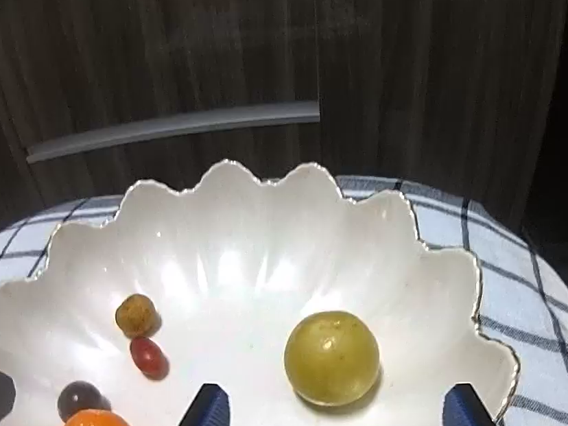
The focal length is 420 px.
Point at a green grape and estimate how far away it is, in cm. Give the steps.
Pixel: (331, 353)
Edge pixels: (284, 358), (379, 358)
Size in the image = 379 − 284 = 95 px
Real size ≈ 4.6 cm
Depth = focal length × real size ÷ size in the image = 420 × 4.6 ÷ 95 = 20.3 cm
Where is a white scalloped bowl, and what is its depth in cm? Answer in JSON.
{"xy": [236, 257], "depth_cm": 28.0}
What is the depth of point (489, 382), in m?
0.161
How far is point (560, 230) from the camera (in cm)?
67.2
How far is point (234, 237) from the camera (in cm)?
27.9
